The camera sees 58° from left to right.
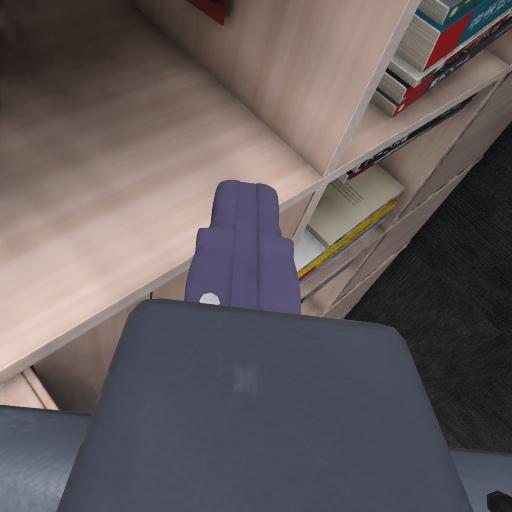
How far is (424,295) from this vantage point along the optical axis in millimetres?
1342

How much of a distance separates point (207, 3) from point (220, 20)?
17mm

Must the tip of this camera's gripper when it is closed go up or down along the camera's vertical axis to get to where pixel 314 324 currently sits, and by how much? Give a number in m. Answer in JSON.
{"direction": "down", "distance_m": 0.027}

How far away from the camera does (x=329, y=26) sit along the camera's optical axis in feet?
0.980

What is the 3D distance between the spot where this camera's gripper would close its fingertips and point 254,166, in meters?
0.200

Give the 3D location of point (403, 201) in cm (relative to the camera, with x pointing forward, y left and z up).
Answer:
(75.6, -24.3, 9.0)

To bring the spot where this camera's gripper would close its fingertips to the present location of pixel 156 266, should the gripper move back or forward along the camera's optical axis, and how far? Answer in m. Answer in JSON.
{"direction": "forward", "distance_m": 0.125}

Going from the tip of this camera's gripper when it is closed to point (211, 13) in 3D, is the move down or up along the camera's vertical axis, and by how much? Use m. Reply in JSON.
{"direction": "up", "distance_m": 0.171}

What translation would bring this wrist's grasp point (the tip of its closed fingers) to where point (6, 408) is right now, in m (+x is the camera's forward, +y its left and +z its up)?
(-0.107, 0.029, -0.040)

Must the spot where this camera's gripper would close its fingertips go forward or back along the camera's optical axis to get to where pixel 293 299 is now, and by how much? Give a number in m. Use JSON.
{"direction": "back", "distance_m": 0.060}

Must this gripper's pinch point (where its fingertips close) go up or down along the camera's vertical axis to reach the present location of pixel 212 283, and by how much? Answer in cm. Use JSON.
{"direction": "down", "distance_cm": 2.6}

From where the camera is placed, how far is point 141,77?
390 millimetres

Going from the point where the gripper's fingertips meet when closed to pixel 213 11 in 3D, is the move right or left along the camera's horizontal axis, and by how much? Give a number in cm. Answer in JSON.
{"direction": "left", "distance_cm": 2.9}

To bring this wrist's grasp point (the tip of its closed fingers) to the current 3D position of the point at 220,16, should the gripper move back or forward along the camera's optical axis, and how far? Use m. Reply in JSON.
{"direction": "forward", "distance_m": 0.186}

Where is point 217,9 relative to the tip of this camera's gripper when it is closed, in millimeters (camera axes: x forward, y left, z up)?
(185, 26, 170)

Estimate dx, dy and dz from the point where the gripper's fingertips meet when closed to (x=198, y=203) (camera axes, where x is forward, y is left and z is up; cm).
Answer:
(16.1, 3.7, 1.8)

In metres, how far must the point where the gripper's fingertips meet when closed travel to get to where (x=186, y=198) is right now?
0.168

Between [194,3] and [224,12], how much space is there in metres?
0.036

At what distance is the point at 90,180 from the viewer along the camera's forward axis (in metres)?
0.318
